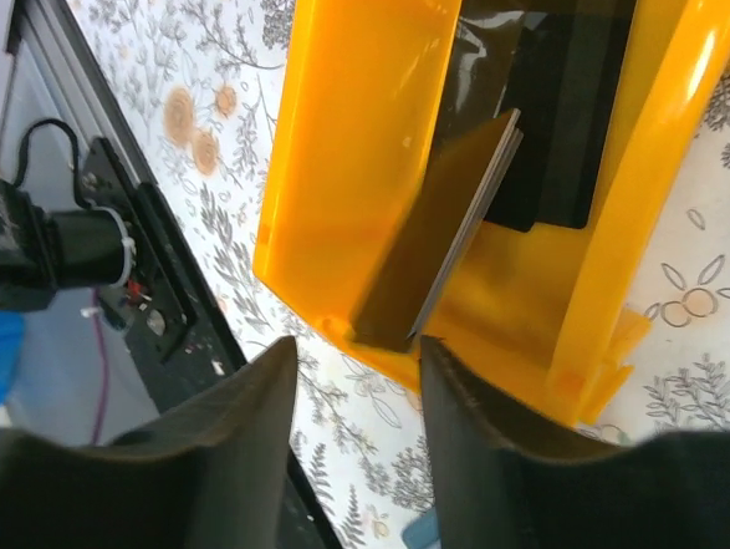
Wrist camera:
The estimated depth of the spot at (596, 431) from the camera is 19 centimeters.
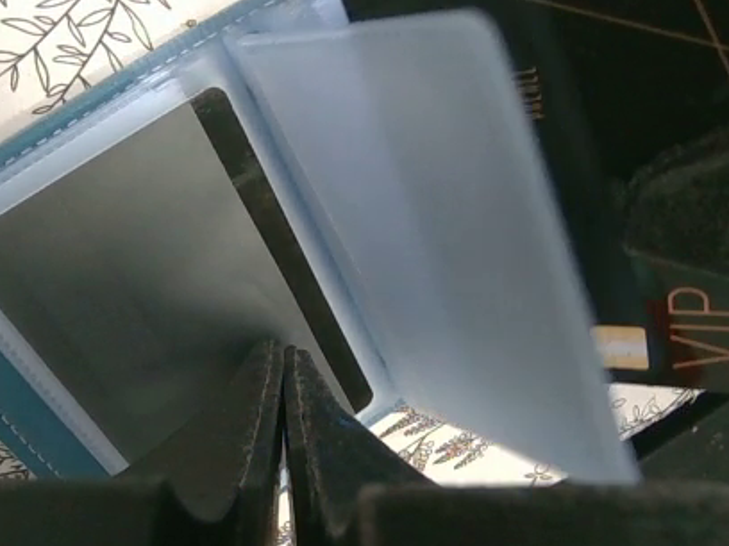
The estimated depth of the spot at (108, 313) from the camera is 13 centimeters.
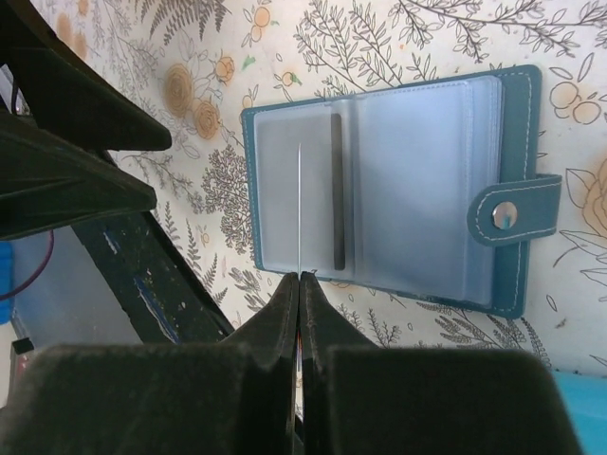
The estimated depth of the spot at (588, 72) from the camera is 14 centimeters.
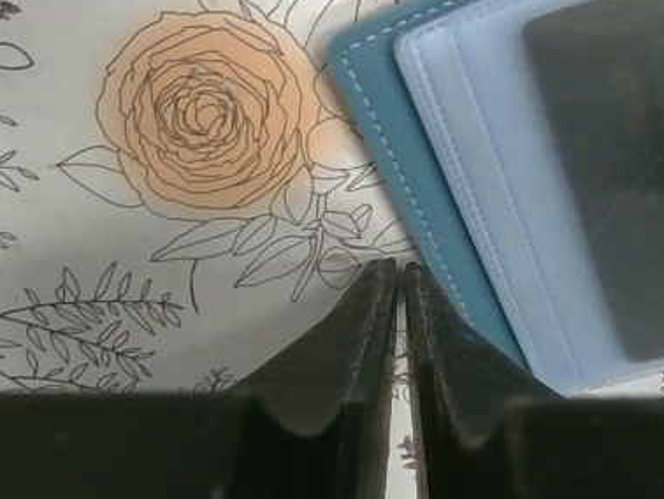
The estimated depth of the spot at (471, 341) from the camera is 10 centimeters.
